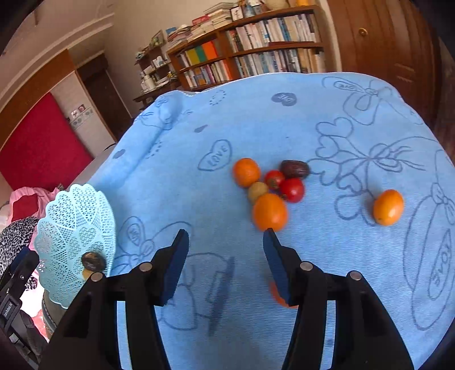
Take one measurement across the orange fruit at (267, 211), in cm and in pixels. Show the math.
Real span ≈ 3.7 cm
Opposite edges: (251, 211), (287, 212)
Span in pixels = √((287 - 251)² + (212 - 211)²) = 36 px
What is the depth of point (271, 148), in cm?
26.8
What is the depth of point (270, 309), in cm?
12.5
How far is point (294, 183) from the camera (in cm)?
18.6
